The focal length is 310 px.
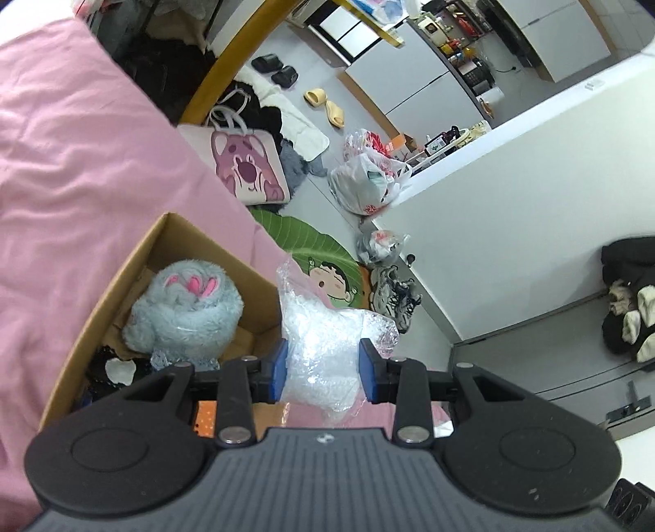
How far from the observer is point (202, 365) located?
0.720ft

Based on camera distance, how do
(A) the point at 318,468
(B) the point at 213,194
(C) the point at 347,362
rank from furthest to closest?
(B) the point at 213,194, (C) the point at 347,362, (A) the point at 318,468

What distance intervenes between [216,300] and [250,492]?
0.196m

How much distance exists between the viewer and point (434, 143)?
1.300 meters

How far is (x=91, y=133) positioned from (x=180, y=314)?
0.800 feet

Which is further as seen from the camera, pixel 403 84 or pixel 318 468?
pixel 403 84

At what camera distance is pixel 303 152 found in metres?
1.271

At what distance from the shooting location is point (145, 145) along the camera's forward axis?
0.929ft

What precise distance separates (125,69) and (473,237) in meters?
1.452

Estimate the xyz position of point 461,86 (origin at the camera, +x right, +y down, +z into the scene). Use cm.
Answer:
(96.3, -132.2, 169.1)

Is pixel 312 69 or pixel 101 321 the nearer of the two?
pixel 101 321

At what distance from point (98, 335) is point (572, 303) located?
1709 mm

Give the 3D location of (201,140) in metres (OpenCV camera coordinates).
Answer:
(-0.355, -0.384, 0.767)

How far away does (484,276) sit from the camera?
1.292 m

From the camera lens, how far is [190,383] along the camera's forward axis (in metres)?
0.085

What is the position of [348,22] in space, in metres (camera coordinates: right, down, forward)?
(0.211, -2.218, 2.002)

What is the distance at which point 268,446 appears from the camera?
5.6 centimetres

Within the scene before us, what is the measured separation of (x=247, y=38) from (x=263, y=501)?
82.3cm

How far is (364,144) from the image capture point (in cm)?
138.3

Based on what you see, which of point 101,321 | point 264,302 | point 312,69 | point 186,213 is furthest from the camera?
point 312,69

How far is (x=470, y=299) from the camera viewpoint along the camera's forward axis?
140.5cm

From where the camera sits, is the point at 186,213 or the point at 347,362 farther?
the point at 186,213

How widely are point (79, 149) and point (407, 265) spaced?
130.1 centimetres
